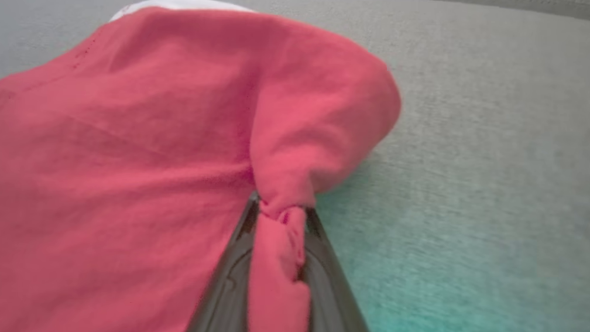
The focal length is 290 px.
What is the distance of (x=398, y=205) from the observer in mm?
109

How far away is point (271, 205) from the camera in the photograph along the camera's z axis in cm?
7.9

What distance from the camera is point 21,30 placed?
0.766ft

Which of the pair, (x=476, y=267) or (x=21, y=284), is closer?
(x=21, y=284)

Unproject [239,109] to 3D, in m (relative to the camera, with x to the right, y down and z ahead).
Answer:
(-0.020, -0.020, 0.102)

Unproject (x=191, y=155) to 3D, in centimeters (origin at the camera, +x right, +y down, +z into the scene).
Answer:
(-3.5, -0.4, 9.5)

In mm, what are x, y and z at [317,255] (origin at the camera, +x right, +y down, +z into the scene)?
(6, 22, 71)

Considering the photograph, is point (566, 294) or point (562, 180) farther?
point (562, 180)

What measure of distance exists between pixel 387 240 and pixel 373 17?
179 mm

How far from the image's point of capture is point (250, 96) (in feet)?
0.34

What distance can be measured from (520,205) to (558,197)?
0.65 inches

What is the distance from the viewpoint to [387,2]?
24.3 cm

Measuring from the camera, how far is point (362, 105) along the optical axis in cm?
9.1

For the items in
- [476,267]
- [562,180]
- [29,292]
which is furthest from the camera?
[562,180]

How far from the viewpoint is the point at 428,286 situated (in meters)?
0.09

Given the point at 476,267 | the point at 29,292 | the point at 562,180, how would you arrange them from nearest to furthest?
the point at 29,292 → the point at 476,267 → the point at 562,180

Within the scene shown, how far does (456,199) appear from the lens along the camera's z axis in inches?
4.36

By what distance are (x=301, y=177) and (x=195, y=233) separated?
0.121ft

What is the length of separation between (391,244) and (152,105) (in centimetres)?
9.4

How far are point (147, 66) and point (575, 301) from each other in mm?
160

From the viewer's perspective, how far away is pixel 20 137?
0.286 ft

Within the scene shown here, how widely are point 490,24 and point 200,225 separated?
0.767 feet
